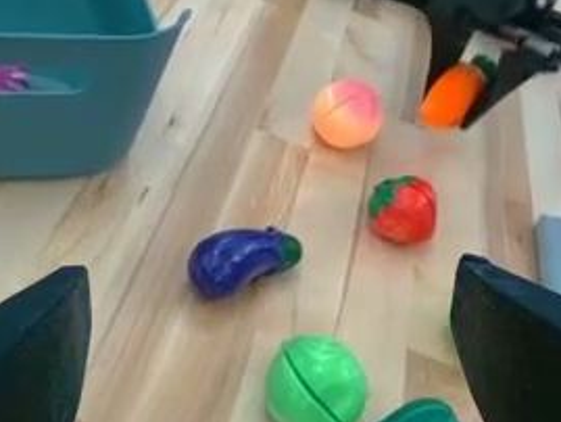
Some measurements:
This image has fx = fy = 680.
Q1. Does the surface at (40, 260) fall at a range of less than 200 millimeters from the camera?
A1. No.

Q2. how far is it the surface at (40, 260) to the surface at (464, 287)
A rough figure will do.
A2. 312 millimeters.

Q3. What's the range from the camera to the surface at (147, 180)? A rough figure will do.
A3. 441 millimeters.

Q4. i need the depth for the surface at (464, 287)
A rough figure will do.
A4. 108 millimeters.

